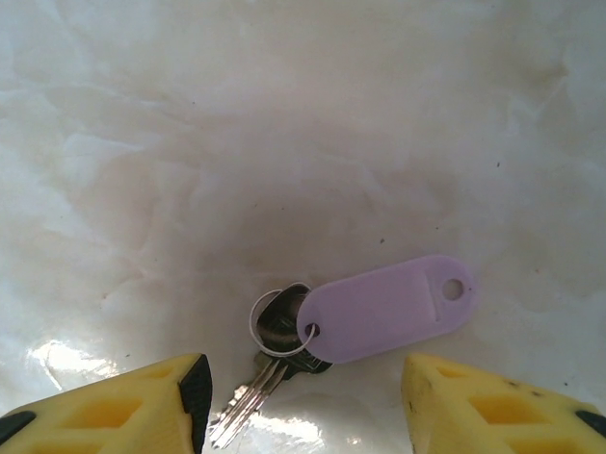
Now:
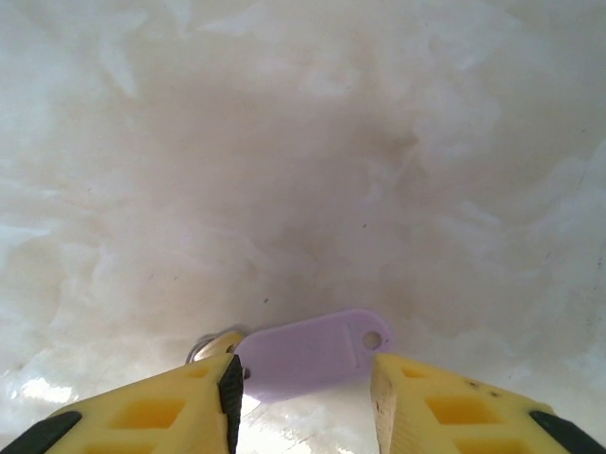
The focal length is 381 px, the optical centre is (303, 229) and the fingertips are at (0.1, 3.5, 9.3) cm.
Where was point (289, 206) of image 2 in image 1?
[415, 135]
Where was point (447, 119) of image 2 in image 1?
[604, 48]
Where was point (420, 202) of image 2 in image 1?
[563, 142]
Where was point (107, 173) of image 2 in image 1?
[215, 86]
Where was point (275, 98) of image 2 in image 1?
[410, 11]
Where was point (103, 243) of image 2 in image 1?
[203, 164]
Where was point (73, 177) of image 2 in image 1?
[176, 88]
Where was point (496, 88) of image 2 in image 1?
out of view
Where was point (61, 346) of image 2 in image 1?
[149, 276]
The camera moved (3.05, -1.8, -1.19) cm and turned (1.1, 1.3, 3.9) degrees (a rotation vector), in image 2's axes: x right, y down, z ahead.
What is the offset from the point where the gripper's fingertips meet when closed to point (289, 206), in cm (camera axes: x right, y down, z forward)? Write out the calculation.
Same point in image 1: (415, 135)
Lens distortion: small
Without the rotation = (415, 135) rotated by (-1.1, -1.3, -3.9) degrees = (399, 136)
Disparity in x = 399 - 289 = 110 px
Pixels from centre = 399 - 303 = 96 px
Depth = (focal length · move right - pixels from centre · move ahead) / disparity = (381 · 3.05 - 96 · (-1.19)) / 110 = (1162.05 - (-114.24)) / 110 = 1276.29 / 110 = 11.6 cm
Right of the camera = (x - centre x) · depth / focal length = (289 - 303) · 11.6 / 381 = -0.4 cm
Down from the camera = (y - centre y) · depth / focal length = (206 - 229) · 11.6 / 381 = -0.7 cm
From the fingertips = (right, down, depth) - fingertips = (-0.4, -0.7, 11.6) - (0.1, 3.5, 9.3) = (-0.5, -4.2, 2.3) cm
Between the fingers? no
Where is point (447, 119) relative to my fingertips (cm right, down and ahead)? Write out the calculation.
Same point in image 1: (604, 48)
Lens distortion: small
Without the rotation = (604, 48) rotated by (-1.1, -1.3, -3.9) degrees = (575, 41)
Disparity in x = 575 - 447 = 128 px
Pixels from centre = 575 - 303 = 272 px
Depth = (focal length · move right - pixels from centre · move ahead) / disparity = (381 · 3.05 - 272 · (-1.19)) / 128 = (1162.05 - (-323.68)) / 128 = 1485.73 / 128 = 11.6 cm
Right of the camera = (x - centre x) · depth / focal length = (447 - 303) · 11.6 / 381 = 4.4 cm
Down from the camera = (y - centre y) · depth / focal length = (119 - 229) · 11.6 / 381 = -3.3 cm
From the fingertips = (right, down, depth) - fingertips = (4.4, -3.3, 11.6) - (0.1, 3.5, 9.3) = (4.3, -6.8, 2.3) cm
Between the fingers? no
